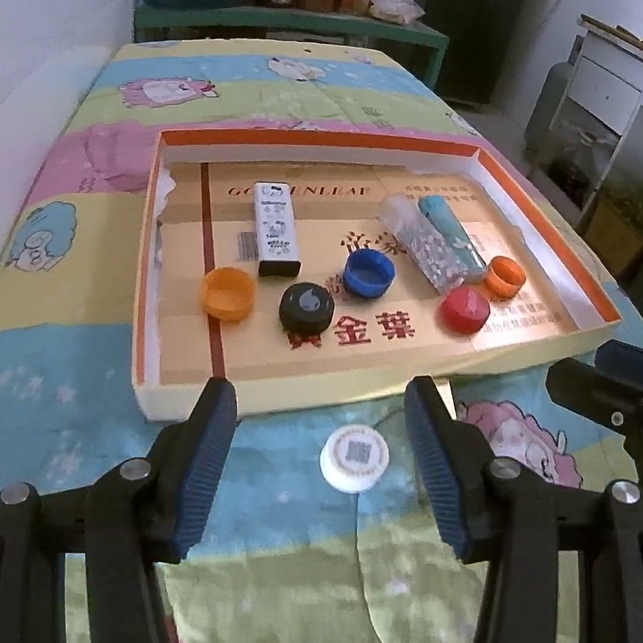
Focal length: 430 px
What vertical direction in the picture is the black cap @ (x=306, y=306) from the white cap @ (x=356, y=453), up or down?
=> up
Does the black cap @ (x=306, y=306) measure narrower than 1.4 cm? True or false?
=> False.
